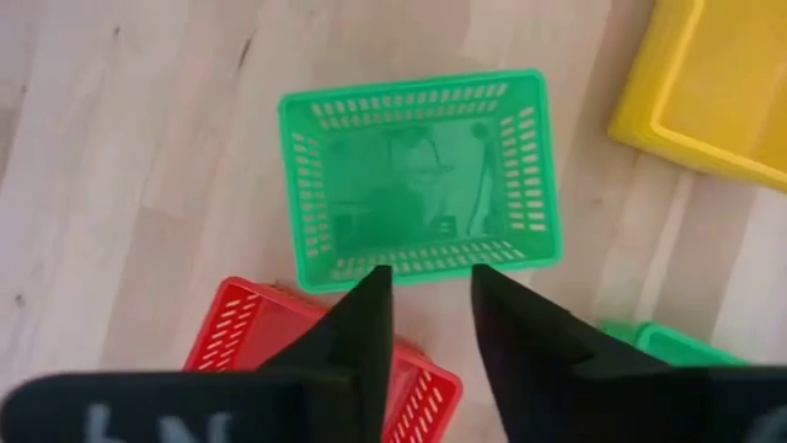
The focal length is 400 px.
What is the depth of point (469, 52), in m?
0.280
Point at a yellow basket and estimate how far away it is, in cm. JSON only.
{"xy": [701, 115], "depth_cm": 26.8}
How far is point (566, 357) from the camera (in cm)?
6.2
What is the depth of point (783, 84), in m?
0.275
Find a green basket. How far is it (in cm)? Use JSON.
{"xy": [422, 196], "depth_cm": 27.7}
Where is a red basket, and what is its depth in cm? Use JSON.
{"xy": [258, 319], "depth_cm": 26.9}
